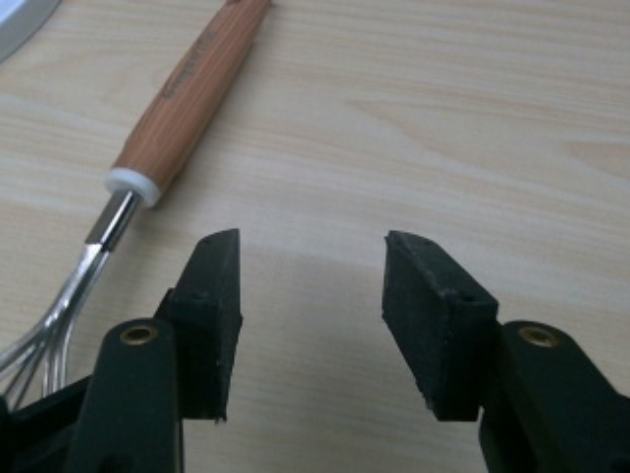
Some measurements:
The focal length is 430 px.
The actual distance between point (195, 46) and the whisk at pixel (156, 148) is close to 0.051 m.
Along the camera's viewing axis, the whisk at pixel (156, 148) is 0.135 m out.
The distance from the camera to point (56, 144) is 0.158 m.
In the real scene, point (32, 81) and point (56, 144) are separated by 0.037 m, point to point.
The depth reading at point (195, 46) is 0.160 m.
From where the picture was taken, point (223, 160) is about 0.161 m away.
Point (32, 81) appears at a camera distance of 0.170 m.
